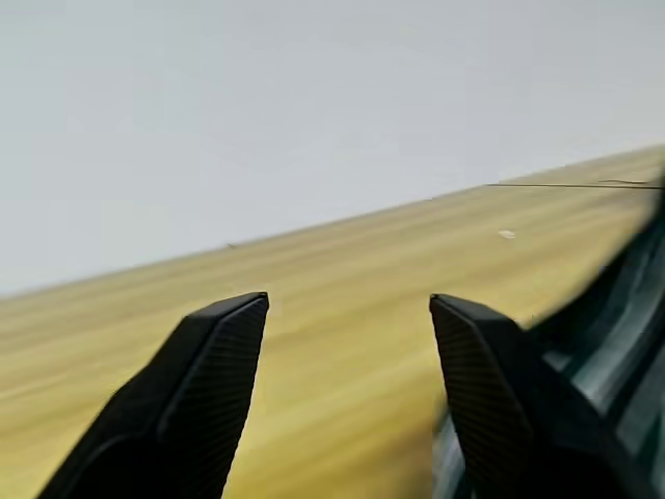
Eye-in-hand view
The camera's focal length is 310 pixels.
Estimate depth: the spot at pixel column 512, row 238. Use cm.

55.0 centimeters.

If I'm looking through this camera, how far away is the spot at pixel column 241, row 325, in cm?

8.1 centimeters.

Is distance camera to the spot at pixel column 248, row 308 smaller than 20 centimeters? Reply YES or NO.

YES.

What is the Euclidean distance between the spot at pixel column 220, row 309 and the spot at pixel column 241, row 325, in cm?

0.7 centimeters.

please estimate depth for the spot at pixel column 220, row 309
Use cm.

7.6 centimeters.

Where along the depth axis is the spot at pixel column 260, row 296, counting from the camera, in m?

0.096 meters.

